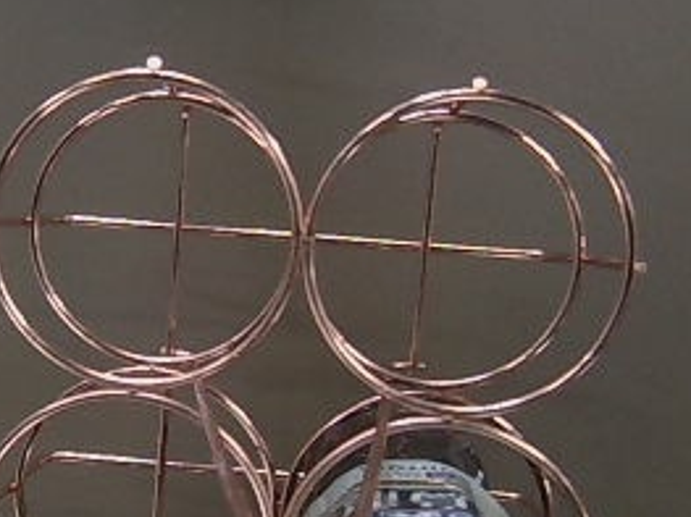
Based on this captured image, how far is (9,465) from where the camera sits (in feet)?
1.701

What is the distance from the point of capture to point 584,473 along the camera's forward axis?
528 mm

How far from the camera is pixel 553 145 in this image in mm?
539

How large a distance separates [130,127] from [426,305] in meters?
0.150

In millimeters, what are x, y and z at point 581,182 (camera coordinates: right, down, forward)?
(98, -31, 539)

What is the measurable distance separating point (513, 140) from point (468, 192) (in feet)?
0.094

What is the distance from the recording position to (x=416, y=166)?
0.538 meters

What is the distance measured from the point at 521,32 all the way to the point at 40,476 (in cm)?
28.1

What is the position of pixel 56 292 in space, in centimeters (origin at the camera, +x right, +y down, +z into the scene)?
(-12.6, 1.4, 52.4)

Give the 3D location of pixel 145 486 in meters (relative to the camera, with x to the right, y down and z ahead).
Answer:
(-0.086, 0.099, 0.521)

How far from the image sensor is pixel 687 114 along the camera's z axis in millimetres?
543

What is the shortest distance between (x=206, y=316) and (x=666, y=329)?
0.193 meters

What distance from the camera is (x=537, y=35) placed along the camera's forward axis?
544mm

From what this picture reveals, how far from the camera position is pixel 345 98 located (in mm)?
538

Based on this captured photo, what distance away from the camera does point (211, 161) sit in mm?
534

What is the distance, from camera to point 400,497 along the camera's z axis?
31.9cm

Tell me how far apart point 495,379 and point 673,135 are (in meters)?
0.128

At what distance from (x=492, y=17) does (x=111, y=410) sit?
0.234 metres
